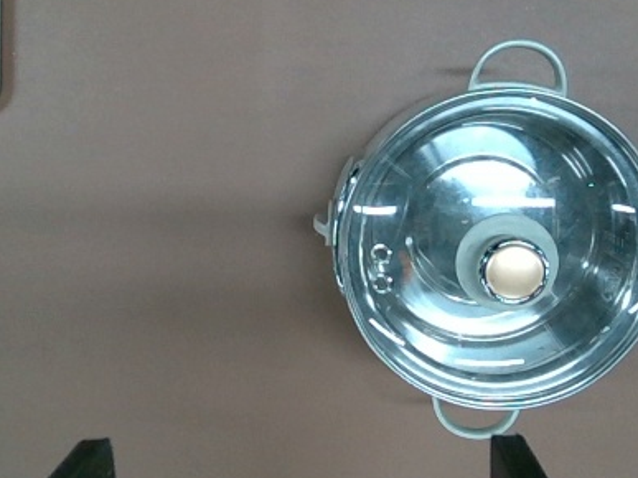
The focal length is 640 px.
<question>What's the range from the camera to pixel (414, 437)? Roughly is fine. Don't use digits.</question>
<answer>Six hundred thirty-seven millimetres.</answer>
<question>Compute the depth of pixel (129, 300) in camera coordinates. Roughly is fine. Don't use digits.</question>
<answer>Six hundred forty-two millimetres.</answer>
<question>Pixel (175, 460) closer than 400 millimetres to the lens?</question>
<answer>No.</answer>
<question>What's the spatial distance between pixel (20, 33) and pixel (70, 22)? Roughly is fine. Don't use digits.</question>
<answer>Fifty millimetres.</answer>
